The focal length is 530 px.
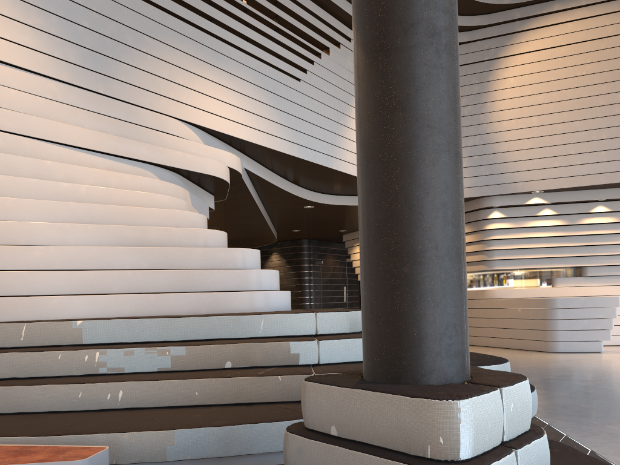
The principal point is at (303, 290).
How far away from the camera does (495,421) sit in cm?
159

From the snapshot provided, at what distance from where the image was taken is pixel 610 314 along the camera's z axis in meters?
8.64

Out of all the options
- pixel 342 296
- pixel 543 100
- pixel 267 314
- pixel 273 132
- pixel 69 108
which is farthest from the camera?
pixel 342 296

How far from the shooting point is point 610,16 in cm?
848

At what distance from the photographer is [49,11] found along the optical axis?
439 centimetres

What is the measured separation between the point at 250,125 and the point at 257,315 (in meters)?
3.35

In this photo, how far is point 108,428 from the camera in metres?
2.72

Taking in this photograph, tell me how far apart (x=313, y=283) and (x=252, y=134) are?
29.2 ft

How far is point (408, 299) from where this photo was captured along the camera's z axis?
5.74 feet

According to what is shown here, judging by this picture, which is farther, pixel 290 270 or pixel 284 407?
pixel 290 270

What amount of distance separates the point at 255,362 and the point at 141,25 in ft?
11.9

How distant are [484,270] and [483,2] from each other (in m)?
4.69

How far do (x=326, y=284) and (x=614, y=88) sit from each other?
8.33 meters

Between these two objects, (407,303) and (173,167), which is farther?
(173,167)

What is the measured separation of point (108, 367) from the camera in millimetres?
3380

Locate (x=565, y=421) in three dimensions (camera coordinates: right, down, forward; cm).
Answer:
(201, 101, 410)

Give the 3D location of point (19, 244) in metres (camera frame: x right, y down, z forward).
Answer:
(-2.02, -0.33, 3.79)

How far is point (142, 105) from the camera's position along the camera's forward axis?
200 inches

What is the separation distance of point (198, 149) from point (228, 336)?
273cm

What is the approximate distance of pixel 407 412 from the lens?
155cm

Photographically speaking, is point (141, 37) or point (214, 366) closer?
point (214, 366)

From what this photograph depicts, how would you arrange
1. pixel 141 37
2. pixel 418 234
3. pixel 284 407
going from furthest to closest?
pixel 141 37
pixel 284 407
pixel 418 234

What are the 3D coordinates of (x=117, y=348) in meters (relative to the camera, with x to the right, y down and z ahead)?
(-1.19, 0.37, 3.40)
